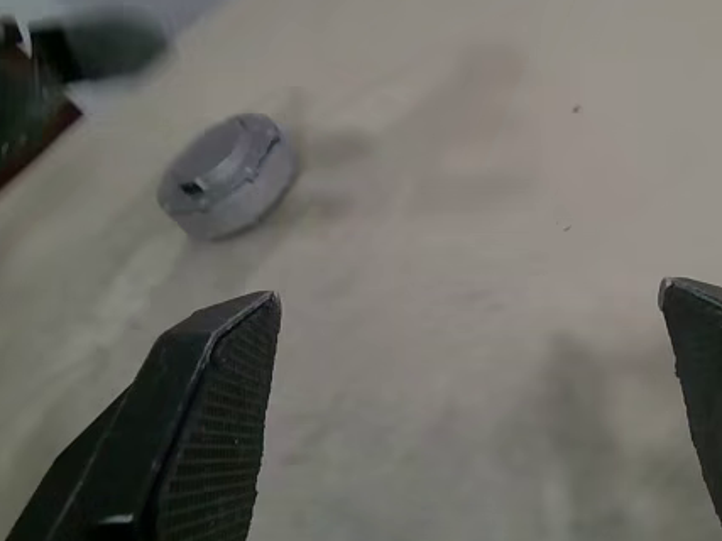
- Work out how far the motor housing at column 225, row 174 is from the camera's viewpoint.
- 39.5 cm
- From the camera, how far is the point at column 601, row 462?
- 20.0 cm
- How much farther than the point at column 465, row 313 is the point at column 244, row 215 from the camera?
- 13.0 cm
